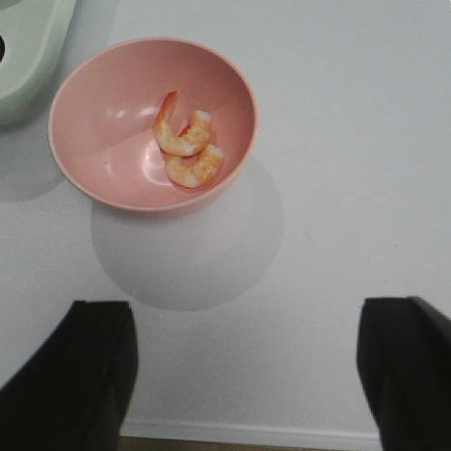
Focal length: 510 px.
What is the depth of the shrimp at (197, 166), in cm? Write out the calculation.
True span: about 3.9 cm
Edges: (167, 173), (220, 162)
Span in pixels = sqrt((220 - 167)^2 + (173 - 162)^2) = 54 px
Depth = focal length * true span / span in pixels = 510 * 3.9 / 54 = 36.8 cm
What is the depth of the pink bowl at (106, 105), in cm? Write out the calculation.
True span: about 13.1 cm
Edges: (54, 100), (250, 149)
Span in pixels = sqrt((250 - 54)^2 + (149 - 100)^2) = 202 px
Depth = focal length * true span / span in pixels = 510 * 13.1 / 202 = 33.1 cm
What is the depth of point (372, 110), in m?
0.41
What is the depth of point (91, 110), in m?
0.36
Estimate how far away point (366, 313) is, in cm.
10.8
